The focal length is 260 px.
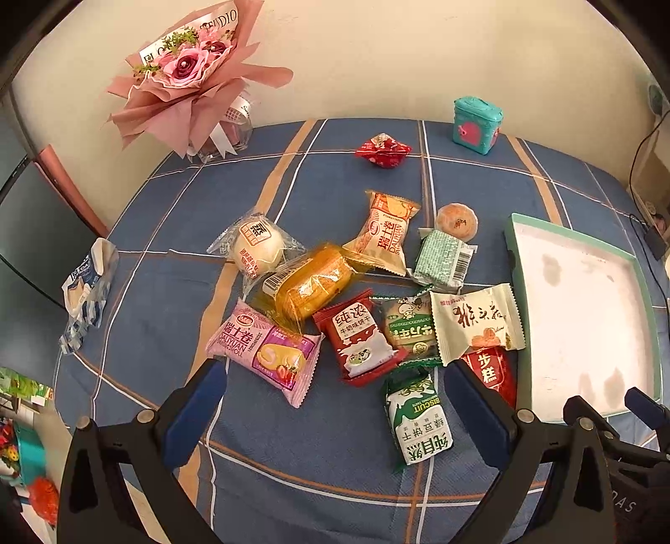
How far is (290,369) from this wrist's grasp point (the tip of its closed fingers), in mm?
82

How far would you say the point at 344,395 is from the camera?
0.680ft

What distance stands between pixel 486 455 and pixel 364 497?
0.151 meters

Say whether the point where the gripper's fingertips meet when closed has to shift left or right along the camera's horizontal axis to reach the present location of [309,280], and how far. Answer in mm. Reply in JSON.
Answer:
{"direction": "left", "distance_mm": 20}

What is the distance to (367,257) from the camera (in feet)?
0.823

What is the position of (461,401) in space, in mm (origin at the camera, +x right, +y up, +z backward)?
(51, -46, -86)

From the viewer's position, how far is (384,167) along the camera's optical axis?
33.5 centimetres

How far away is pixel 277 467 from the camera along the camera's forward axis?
17.8 cm

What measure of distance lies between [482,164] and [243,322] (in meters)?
0.411

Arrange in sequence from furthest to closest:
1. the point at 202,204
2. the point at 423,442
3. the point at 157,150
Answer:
the point at 157,150
the point at 202,204
the point at 423,442

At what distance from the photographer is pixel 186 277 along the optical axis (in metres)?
0.294

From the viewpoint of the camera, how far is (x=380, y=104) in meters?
0.443

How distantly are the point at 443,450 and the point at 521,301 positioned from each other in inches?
6.10

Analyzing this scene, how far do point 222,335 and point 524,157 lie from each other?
55.6 cm

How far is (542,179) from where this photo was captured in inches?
11.80

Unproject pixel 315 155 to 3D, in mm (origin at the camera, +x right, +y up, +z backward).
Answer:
(-31, 216, -382)

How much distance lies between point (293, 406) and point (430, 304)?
0.476ft

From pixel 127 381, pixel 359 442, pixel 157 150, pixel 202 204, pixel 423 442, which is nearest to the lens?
pixel 423 442

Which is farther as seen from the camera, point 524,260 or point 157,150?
point 157,150

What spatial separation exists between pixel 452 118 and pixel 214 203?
0.506 metres

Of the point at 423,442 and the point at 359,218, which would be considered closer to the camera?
the point at 423,442

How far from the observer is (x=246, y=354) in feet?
0.663

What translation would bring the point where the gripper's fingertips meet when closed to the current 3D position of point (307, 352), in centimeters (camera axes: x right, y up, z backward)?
(-2.2, -1.9, -7.8)

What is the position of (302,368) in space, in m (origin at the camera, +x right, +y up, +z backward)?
(-0.026, -0.066, -0.203)

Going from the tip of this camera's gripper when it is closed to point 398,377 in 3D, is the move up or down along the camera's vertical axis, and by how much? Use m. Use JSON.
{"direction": "down", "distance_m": 0.038}

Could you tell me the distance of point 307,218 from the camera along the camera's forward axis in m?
0.312

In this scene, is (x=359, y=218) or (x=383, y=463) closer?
(x=383, y=463)
